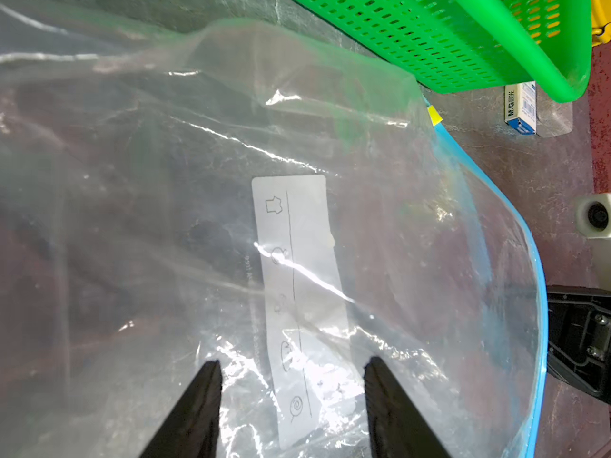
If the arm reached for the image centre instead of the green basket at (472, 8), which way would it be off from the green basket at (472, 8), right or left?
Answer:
left
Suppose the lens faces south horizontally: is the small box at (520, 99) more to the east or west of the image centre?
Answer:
west
